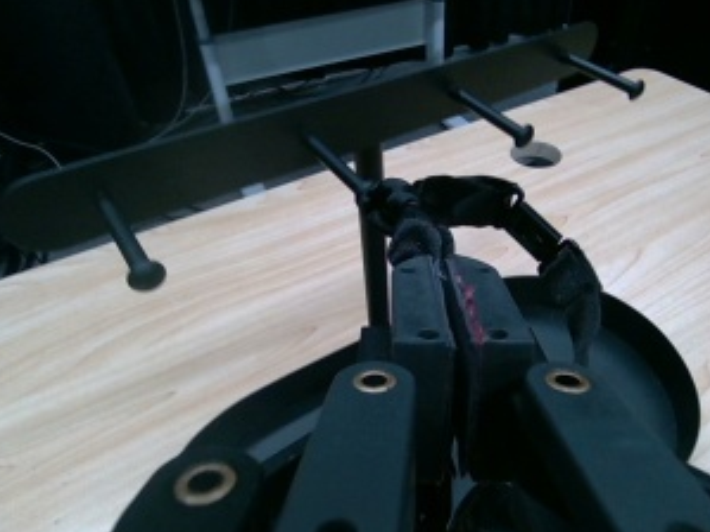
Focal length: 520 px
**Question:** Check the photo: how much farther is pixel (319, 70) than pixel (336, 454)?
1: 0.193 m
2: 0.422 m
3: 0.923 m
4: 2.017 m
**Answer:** 4

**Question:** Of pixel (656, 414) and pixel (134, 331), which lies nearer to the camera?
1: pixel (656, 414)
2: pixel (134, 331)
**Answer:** 1

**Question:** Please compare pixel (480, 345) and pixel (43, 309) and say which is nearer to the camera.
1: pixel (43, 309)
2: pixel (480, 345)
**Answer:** 2

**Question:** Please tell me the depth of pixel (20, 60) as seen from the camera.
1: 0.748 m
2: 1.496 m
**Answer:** 2

